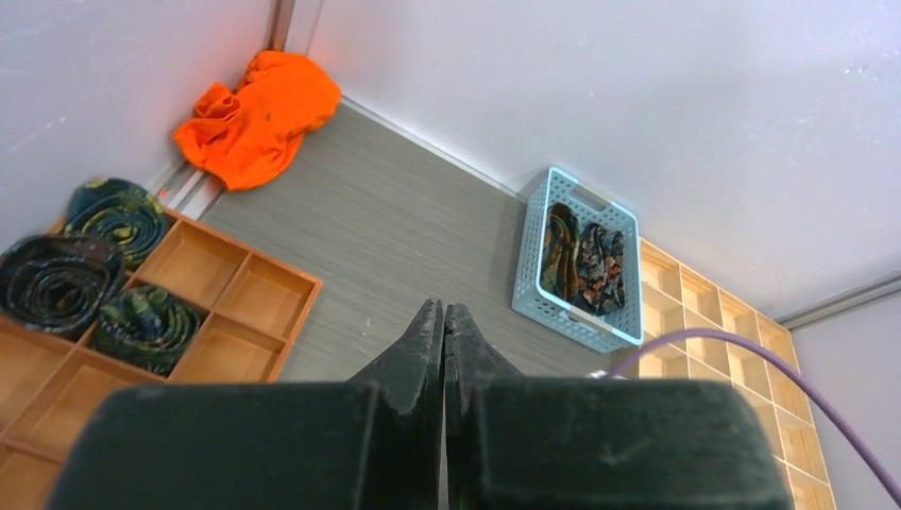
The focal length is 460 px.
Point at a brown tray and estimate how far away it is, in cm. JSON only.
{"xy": [252, 294], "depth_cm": 55.5}
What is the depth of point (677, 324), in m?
0.863
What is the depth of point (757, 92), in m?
0.675
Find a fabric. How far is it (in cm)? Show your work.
Position in the image: (239, 140)
Opposite edges: (218, 82), (297, 151)
Size in pixels = sqrt((297 - 218)^2 + (151 - 82)^2) = 105 px
True size: about 14.5 cm
Depth = focal length * true size / size in pixels = 460 * 14.5 / 105 = 63.5 cm
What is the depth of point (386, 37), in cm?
72.8
